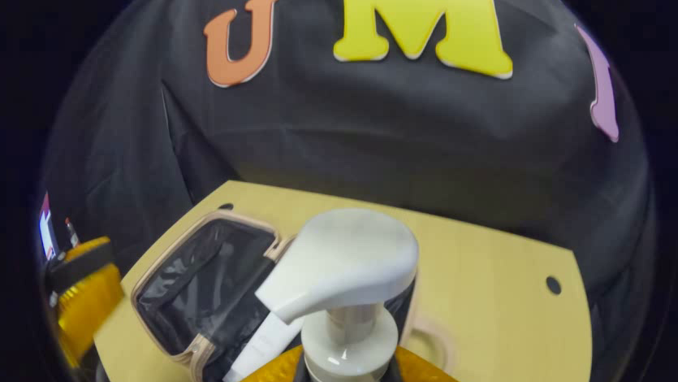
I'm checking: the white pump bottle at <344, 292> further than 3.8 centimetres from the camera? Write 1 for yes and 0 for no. 1
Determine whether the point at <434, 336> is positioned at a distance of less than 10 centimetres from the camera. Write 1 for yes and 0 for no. 0
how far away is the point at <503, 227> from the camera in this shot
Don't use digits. Forty-seven centimetres.
